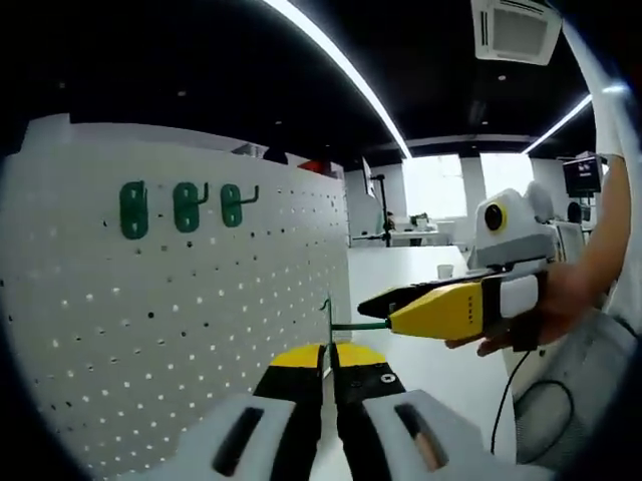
Prompt: Estimate the camera's range to the white pegboard mounting plate at (150, 331). I need it in m. Round it. Just the number.
Response: 0.12

Prompt: Of point (195, 254) and the white table at (422, 276), which lies nearer to the camera?
Response: point (195, 254)

Prompt: Quick check: how far is the white table at (422, 276) from the white pegboard mounting plate at (150, 331)? I need it in m. Round it. Just the number.
Response: 1.02

Prompt: Taking point (245, 223) as the reference, how far behind it is point (390, 158) in depth? I need it in m. Round it. Just the number.
Response: 4.80

Prompt: What's the z-distance of point (387, 134) from the camera? I need it in m. Round it. Just the number.
Response: 3.97

Prompt: How far away does point (466, 226) sit from the point where this was shot? I need it in m. Round it. Just the number.
Response: 4.49

